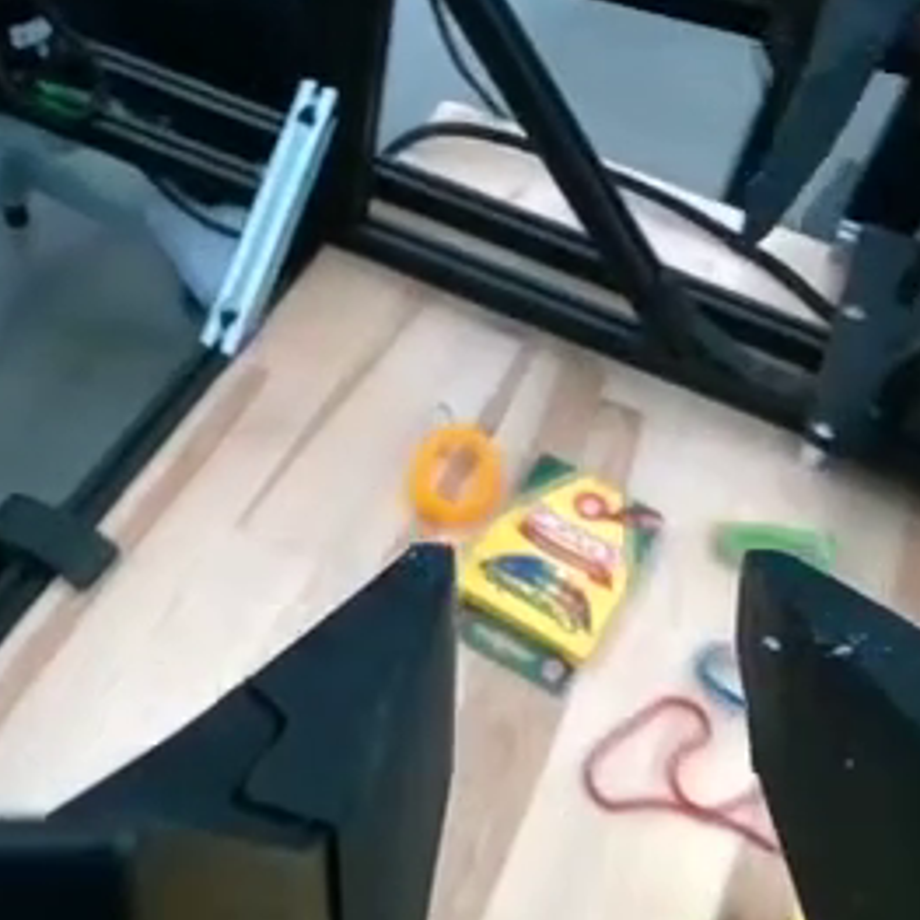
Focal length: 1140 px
To grasp the box at (557, 554), what opening width is needed?
Answer: 2.8 inches
Checking: how far is the box at (557, 554) from my camera right now?
Answer: 21.6 inches
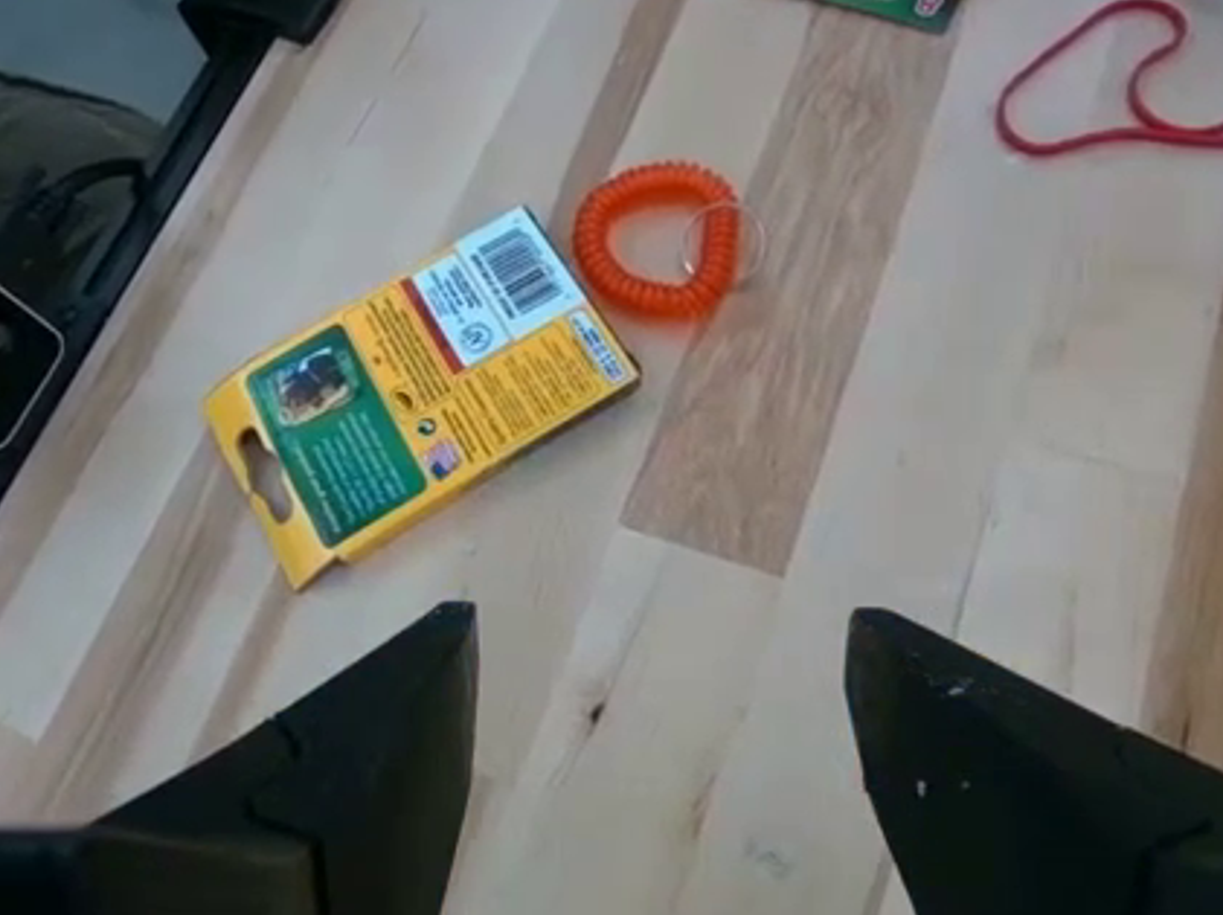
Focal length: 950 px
To grasp the orange coil at (649, 187), what opening width is needed?
Answer: 1.9 inches
Checking: how far is the box at (384, 408) from my camera right now?
Answer: 10.6 inches
